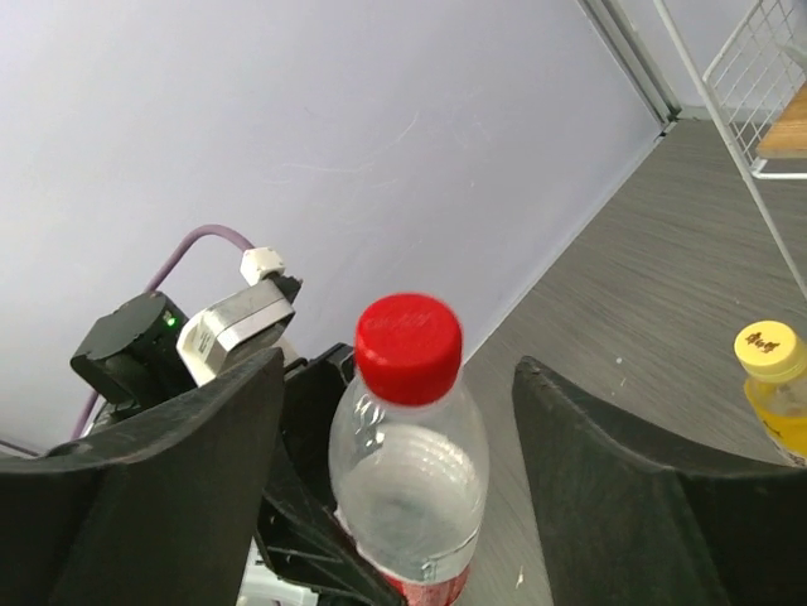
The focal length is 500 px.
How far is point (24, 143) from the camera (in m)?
0.566
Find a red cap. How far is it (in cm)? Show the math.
Position in the image: (407, 333)
Edge pixels: (404, 404), (412, 293)
Size in pixels = sqrt((412 - 404)^2 + (404 - 293)^2) = 111 px
Actual size: about 3.3 cm
Distance from the camera = focal length * actual size / size in pixels = 500 * 3.3 / 111 = 14.9 cm
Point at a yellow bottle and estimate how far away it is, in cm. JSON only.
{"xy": [772, 352], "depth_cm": 26.0}
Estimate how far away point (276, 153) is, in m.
0.655
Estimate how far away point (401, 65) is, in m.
0.657
